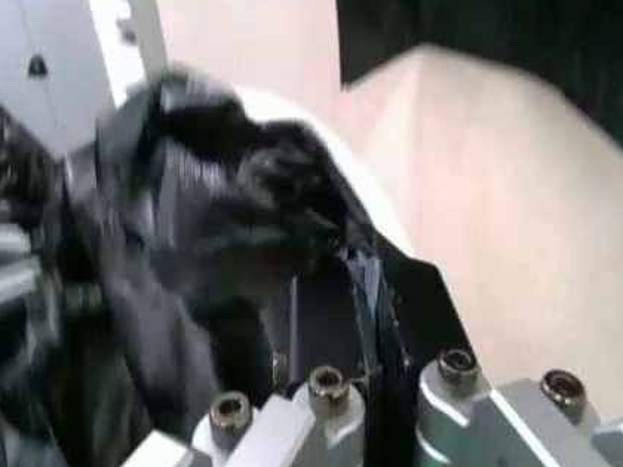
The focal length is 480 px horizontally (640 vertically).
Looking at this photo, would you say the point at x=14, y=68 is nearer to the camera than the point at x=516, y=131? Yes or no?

No.

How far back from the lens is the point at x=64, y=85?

About 49.9 inches.

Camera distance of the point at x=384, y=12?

About 15.5 inches.

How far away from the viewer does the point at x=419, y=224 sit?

About 20.5 inches.

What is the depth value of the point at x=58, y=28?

About 48.3 inches.

